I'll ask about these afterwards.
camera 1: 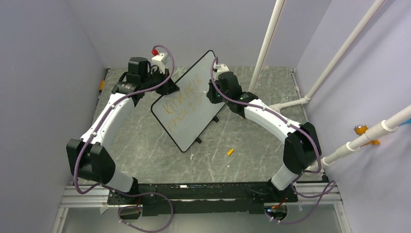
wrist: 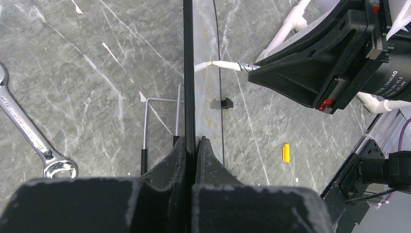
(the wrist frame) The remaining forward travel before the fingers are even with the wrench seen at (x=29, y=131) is 3.9 inches.
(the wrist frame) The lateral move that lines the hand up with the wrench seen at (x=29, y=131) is 10.3 inches left.
